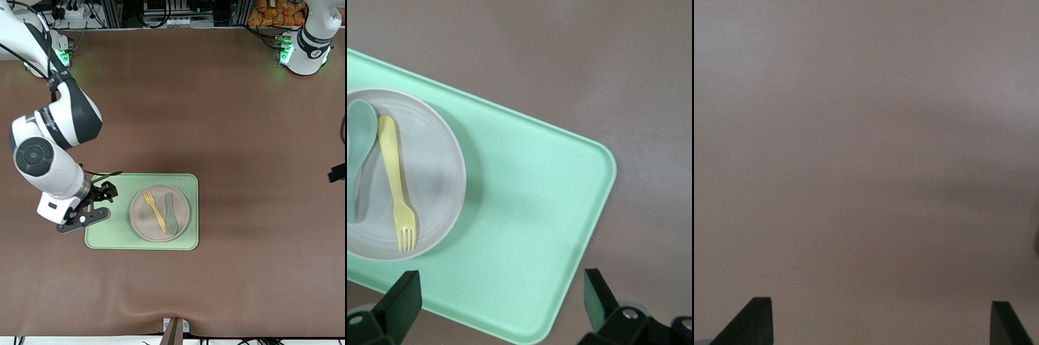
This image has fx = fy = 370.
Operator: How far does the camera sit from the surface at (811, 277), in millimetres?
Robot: Around 575 millimetres.
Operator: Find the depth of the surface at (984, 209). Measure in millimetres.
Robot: Roughly 565 millimetres.
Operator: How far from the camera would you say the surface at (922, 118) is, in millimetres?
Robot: 525 millimetres from the camera.
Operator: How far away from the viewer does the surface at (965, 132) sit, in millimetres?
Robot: Close to 533 millimetres.
